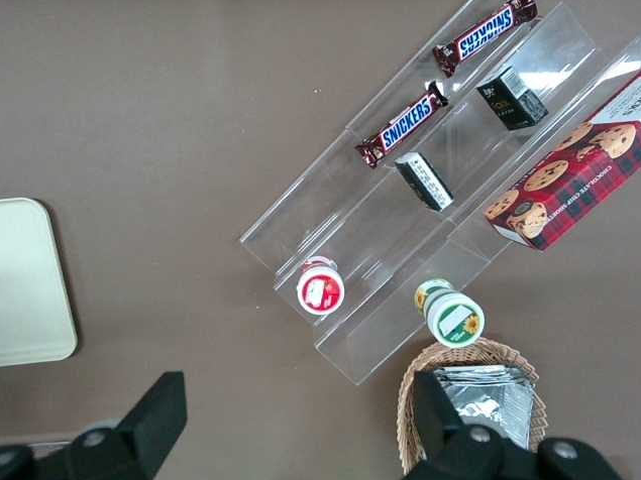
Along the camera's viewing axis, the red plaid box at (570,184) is 0.349 m out.
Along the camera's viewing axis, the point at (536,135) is 0.474 m out.
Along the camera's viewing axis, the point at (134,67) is 0.564 m out.
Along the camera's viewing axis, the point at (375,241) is 0.609 m out.
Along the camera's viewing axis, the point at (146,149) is 0.584 m out.
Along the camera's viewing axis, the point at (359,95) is 0.575 m out.
